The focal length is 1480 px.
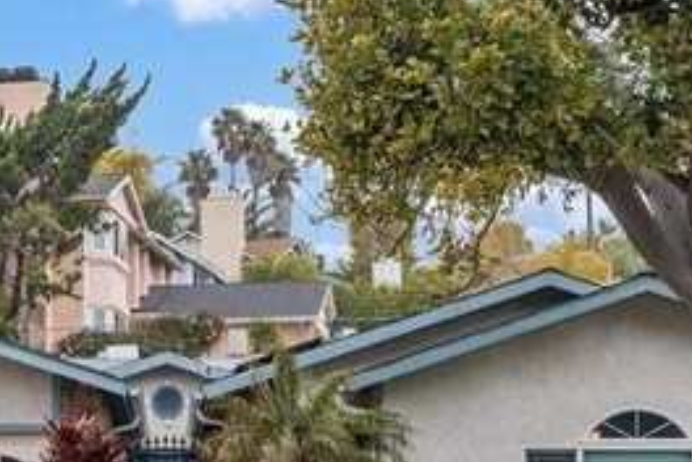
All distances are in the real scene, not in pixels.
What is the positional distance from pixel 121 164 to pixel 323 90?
177 feet

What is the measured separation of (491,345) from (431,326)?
136 centimetres

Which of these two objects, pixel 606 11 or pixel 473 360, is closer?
pixel 606 11

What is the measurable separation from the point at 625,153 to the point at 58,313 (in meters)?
35.5

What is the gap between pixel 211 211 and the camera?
6777cm

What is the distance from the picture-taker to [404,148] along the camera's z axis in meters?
11.0

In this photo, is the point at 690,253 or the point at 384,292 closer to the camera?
the point at 690,253

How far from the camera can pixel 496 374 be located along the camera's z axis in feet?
55.4

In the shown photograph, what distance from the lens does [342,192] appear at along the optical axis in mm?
13141

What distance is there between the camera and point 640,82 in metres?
11.5

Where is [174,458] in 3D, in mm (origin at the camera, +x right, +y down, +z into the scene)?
(-2116, 2804, 18102)

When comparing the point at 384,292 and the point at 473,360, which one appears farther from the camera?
the point at 384,292

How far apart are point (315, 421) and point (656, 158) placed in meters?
4.92

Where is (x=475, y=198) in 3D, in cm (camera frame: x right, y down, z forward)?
(111, -28, 1309)

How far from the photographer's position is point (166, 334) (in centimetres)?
4345

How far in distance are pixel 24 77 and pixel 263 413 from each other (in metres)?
36.7

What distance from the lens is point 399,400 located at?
16.8m

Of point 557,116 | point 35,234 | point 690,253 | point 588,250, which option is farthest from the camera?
point 588,250

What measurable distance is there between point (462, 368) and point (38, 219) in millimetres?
25019

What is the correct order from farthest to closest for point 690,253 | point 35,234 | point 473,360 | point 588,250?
point 588,250, point 35,234, point 473,360, point 690,253

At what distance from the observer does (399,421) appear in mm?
16043

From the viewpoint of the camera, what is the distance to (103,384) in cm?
1731

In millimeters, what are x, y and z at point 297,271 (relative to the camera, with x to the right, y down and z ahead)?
(-2119, 1772, 64777)
